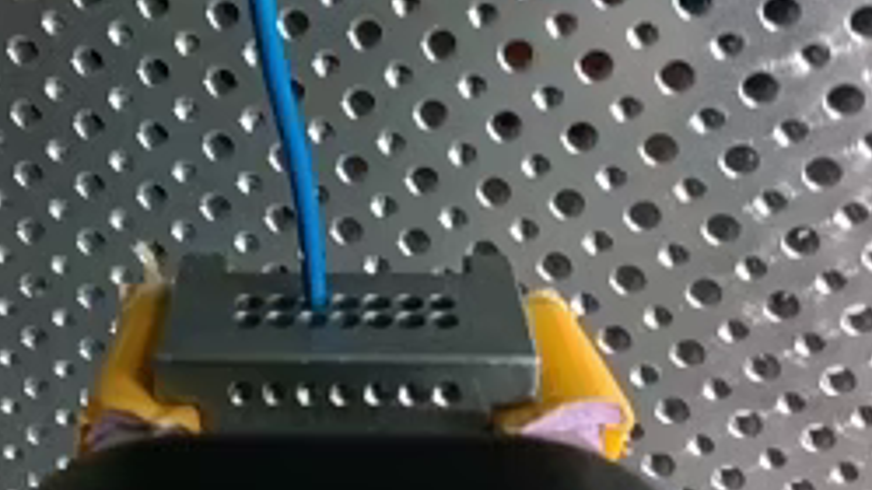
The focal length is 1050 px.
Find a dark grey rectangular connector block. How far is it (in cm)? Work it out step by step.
Position in the image: (411, 358)
Opposite edges: (159, 344), (530, 344)
Span in the image = 530 - 159 = 371 px
Real span ≈ 4.0 cm
Depth = focal length · real span / span in the image = 1050 · 4.0 / 371 = 11.3 cm
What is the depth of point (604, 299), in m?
0.298
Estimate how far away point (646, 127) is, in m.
0.275
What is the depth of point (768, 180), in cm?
27.4
